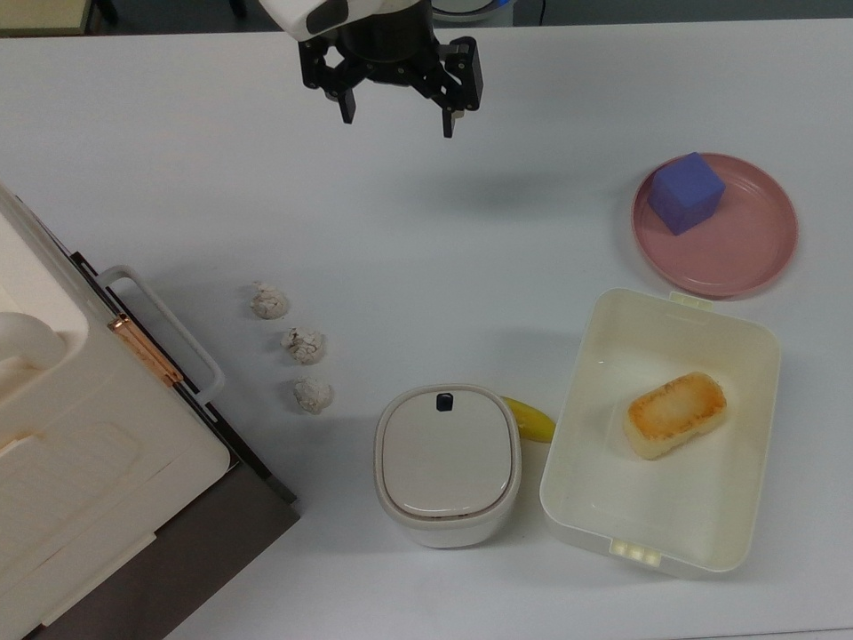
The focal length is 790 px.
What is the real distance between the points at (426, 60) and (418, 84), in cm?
2.5
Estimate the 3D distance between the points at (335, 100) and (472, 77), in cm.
13.4
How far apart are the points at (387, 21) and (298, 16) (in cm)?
7.3
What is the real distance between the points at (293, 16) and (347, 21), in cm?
6.6
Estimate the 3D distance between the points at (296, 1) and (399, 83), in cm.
15.0
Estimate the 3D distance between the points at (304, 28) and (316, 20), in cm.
1.0
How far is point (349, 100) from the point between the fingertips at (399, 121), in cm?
4.8
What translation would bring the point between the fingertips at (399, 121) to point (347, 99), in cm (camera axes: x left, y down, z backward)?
4.2, -1.4, 2.5
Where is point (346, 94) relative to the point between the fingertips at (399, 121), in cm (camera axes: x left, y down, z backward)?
4.3, -1.6, 3.1
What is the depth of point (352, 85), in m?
0.67
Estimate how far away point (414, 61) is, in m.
0.65
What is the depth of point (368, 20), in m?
0.58
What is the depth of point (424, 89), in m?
0.67
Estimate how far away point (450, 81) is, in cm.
68.9
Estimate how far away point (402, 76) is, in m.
0.65
